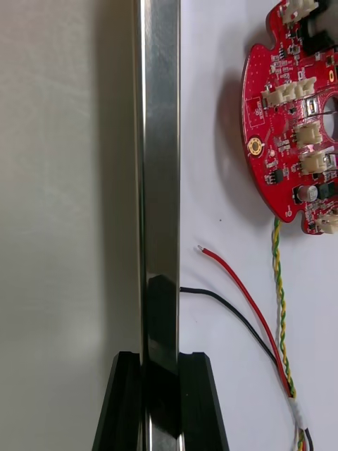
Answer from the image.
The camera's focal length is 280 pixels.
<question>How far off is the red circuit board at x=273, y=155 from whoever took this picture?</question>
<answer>about 13.1 cm</answer>
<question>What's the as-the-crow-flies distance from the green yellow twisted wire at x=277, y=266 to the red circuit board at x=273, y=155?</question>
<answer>about 5.8 cm</answer>
